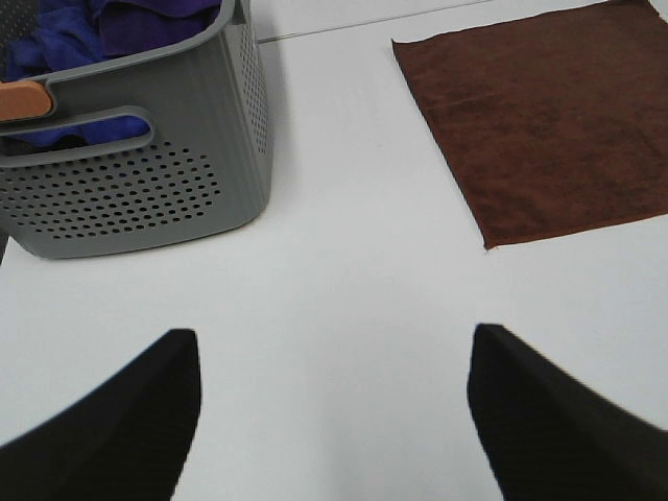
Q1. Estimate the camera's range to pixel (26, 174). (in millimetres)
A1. 388

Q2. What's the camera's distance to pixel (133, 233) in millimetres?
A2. 455

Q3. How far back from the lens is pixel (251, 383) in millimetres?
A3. 384

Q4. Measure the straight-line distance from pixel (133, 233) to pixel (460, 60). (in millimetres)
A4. 420

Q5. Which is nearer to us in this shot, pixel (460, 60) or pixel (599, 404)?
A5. pixel (599, 404)

